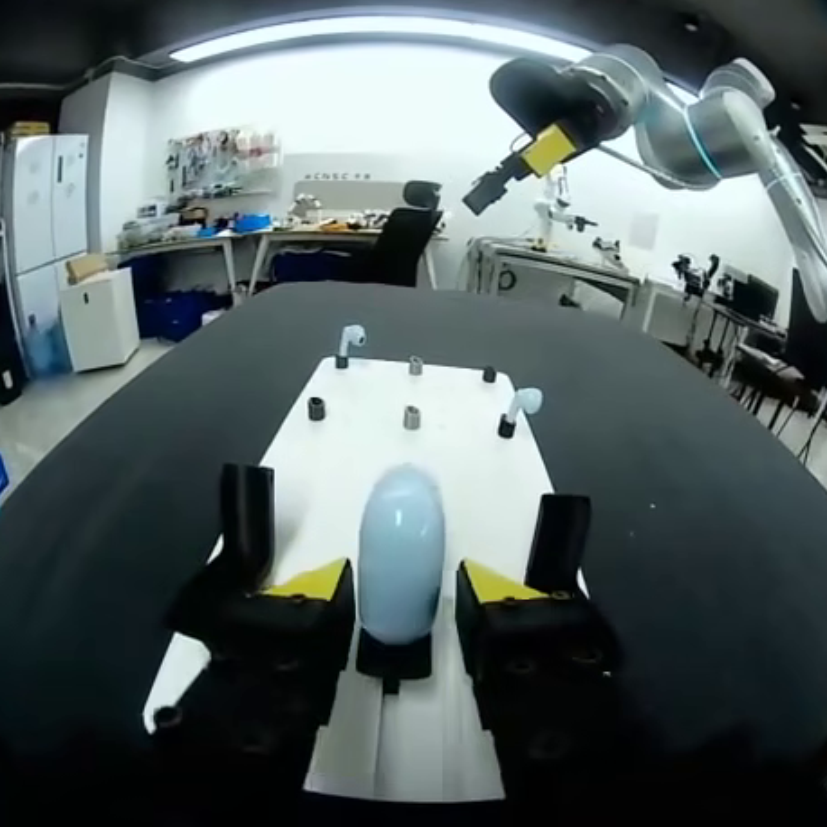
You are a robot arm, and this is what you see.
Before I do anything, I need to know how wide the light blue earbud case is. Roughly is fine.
Best guess: 2 cm.
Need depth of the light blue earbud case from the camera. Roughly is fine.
9 cm.
